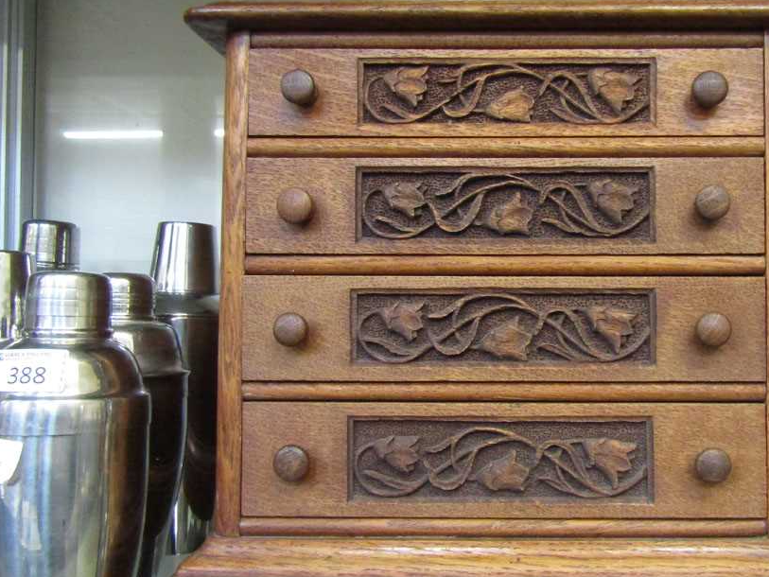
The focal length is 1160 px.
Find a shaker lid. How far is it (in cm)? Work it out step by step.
Location: (67, 303)
Edge pixels: (25, 304), (111, 303)
Apparent span = √((111 − 25)² + (304 − 303)²) = 86 px
Physical span ≈ 4.2 cm
Distance from the camera = focal length × physical span ÷ apparent span = 1160 × 4.2 ÷ 86 = 56.7 cm
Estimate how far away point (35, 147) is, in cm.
81.6
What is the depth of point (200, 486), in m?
0.722
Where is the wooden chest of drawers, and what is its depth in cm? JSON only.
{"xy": [507, 332], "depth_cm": 59.2}
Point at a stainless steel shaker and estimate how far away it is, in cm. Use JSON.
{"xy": [61, 480], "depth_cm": 54.7}
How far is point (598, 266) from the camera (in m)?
0.592
